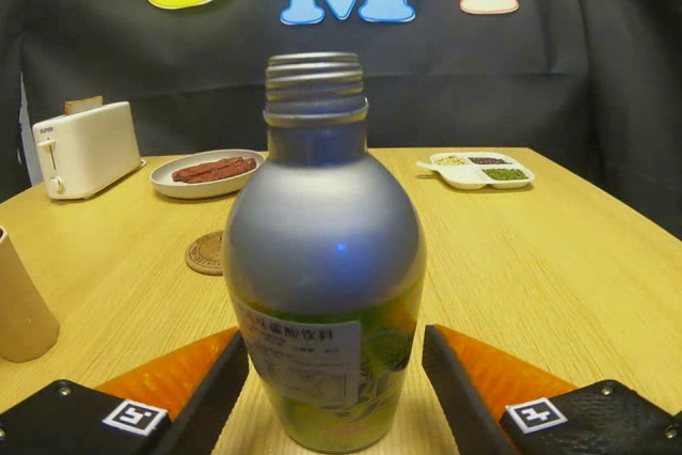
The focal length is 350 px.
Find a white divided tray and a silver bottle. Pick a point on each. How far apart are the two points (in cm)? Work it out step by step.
White divided tray: at (480, 169), depth: about 48.3 cm
Silver bottle: at (326, 257), depth: about 8.6 cm
Offset across the image: about 21.9 cm
Depth offset = 48.3 - 8.6 = 39.7 cm
Distance = sqrt(offset across the image^2 + depth offset^2) = sqrt(21.9^2 + 39.7^2) = 45.3 cm
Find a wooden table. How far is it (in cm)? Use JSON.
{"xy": [588, 279], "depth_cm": 24.0}
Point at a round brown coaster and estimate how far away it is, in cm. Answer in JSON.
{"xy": [205, 251], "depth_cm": 33.3}
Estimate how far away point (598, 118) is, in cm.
59.0
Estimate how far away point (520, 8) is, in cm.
61.9
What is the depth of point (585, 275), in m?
0.247
